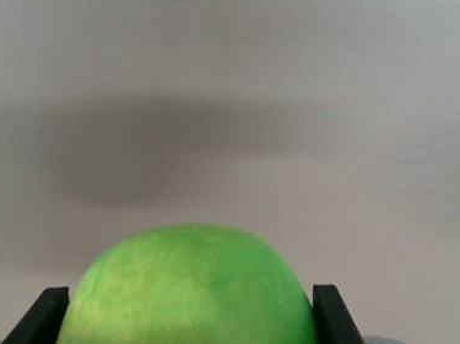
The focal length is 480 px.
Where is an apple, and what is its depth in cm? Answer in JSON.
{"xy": [188, 323], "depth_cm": 11.6}
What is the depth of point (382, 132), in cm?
29.2
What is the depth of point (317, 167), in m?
0.306
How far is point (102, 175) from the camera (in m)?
0.328
